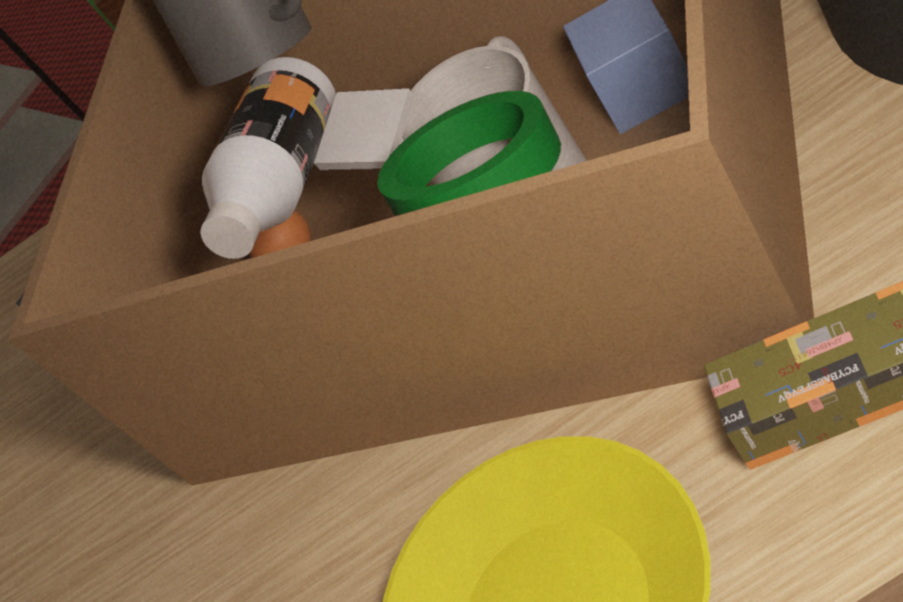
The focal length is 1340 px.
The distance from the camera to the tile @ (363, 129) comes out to 80 cm.
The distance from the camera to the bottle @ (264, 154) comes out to 75 cm.
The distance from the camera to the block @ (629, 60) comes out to 81 cm.
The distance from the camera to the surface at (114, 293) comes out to 81 cm.
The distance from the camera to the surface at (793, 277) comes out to 67 cm.
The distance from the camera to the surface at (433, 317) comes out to 69 cm.
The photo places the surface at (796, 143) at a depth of 78 cm.
